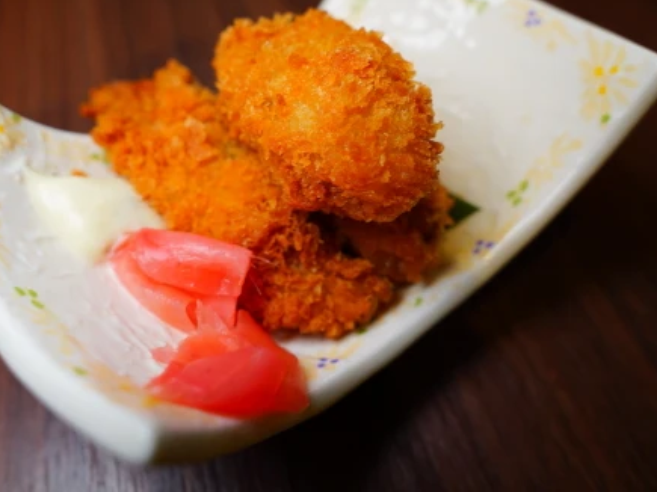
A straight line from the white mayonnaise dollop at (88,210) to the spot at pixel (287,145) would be 46 mm long.
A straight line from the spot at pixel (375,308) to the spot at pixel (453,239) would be 29 mm long.
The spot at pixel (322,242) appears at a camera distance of 190 mm.
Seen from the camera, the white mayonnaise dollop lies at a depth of 187 mm.
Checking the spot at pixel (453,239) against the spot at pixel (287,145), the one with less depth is the spot at pixel (287,145).
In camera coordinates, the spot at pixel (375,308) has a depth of 187 mm.
